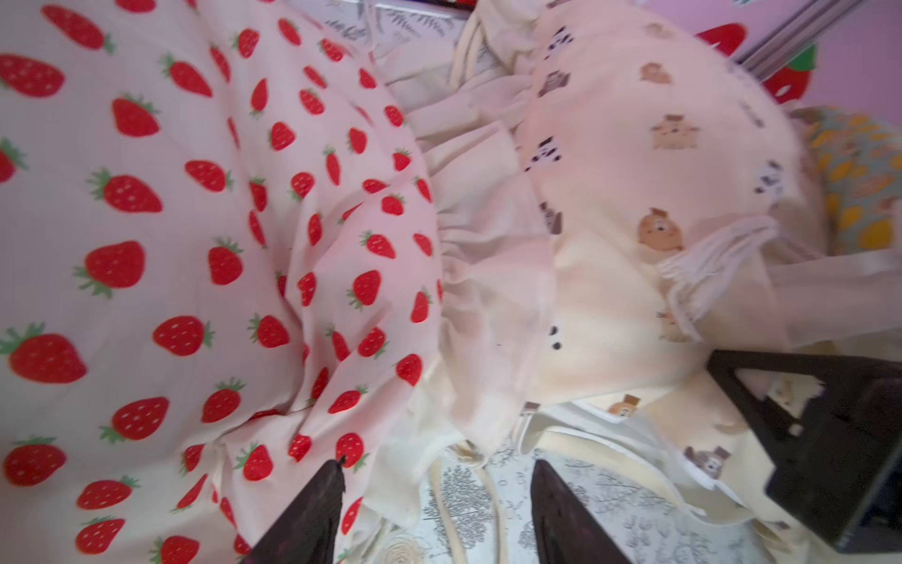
To be level with the fabric located at (158, 345), the gripper must still advance 4.2 centimeters.
Viewed through the wrist-mounted camera, the fabric located at (158, 345) is displaced vertically from the gripper's boresight by 1.2 centimeters up.
To center on the fabric located at (158, 345), the arm must translate left.
